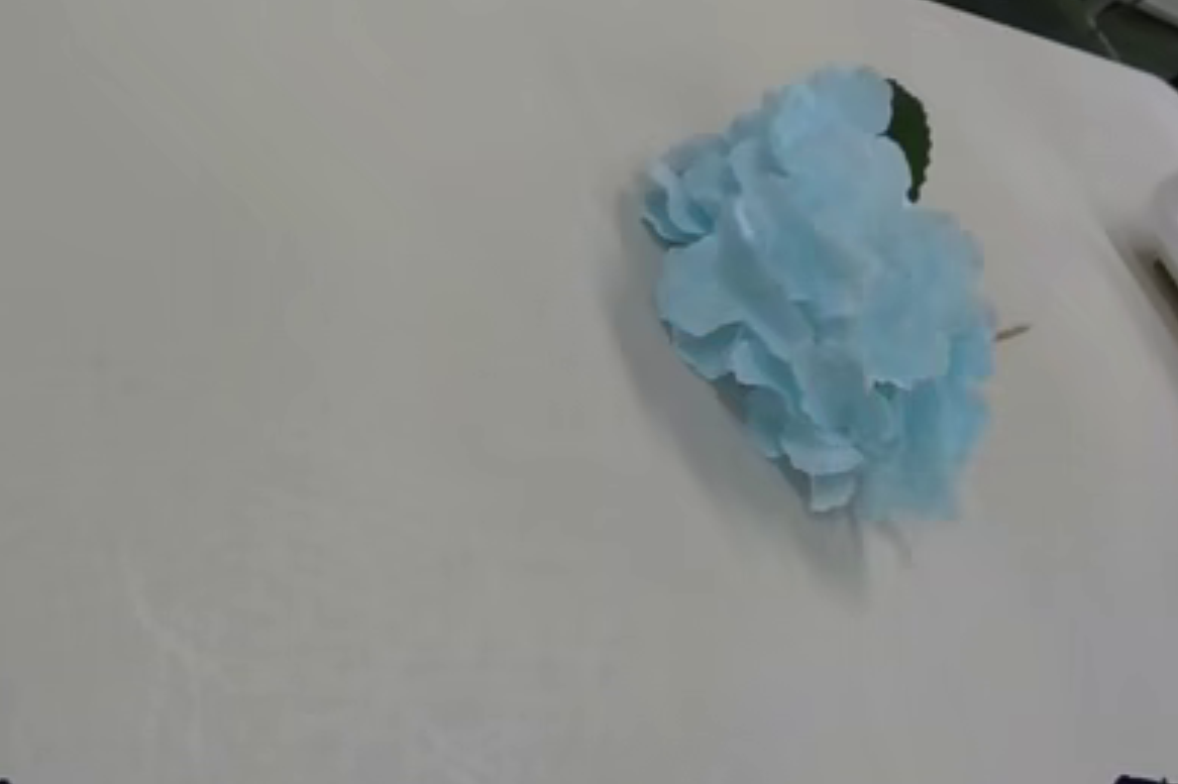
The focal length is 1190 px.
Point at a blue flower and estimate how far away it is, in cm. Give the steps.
Position in the image: (852, 334)
Edges: (733, 125), (943, 514)
Span in the image = sqrt((943 - 733)^2 + (514 - 125)^2) = 442 px
Real span: about 15.8 cm
Distance from the camera = focal length * real span / span in the image = 1190 * 15.8 / 442 = 42.5 cm
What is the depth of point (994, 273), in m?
0.63
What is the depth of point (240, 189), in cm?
34.2
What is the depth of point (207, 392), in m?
0.30
